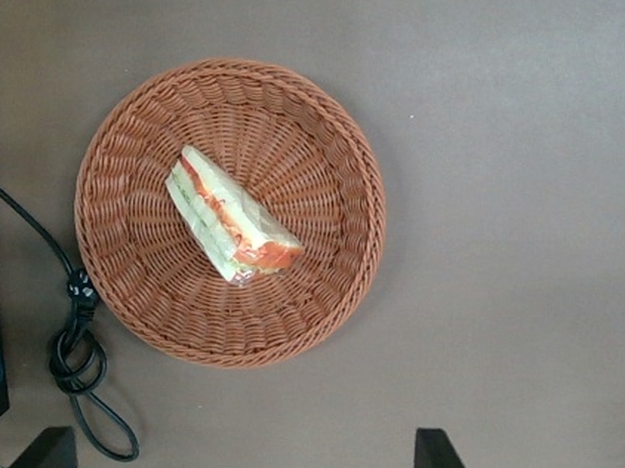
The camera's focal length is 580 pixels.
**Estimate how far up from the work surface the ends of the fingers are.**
43.8 cm.

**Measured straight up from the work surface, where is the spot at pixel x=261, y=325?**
2.6 cm.

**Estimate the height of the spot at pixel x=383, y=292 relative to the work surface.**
0.0 cm.

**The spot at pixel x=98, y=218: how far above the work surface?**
4.5 cm.

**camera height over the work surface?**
58.6 cm.

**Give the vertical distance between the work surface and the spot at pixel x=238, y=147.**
1.7 cm.

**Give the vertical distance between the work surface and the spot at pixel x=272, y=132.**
1.7 cm.

